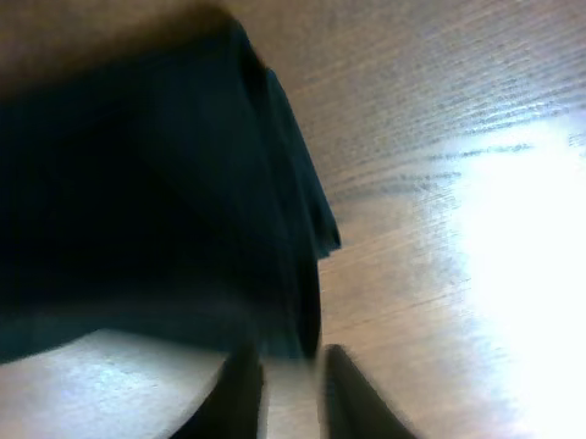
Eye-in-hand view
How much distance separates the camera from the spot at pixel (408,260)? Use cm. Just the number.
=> 21.9
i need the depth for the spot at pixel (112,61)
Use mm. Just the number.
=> 164
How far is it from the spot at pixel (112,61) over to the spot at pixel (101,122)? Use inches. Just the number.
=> 1.1
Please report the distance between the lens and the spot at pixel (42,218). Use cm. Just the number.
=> 19.8
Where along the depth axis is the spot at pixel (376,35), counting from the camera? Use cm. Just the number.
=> 16.1
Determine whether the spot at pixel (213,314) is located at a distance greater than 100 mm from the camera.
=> Yes
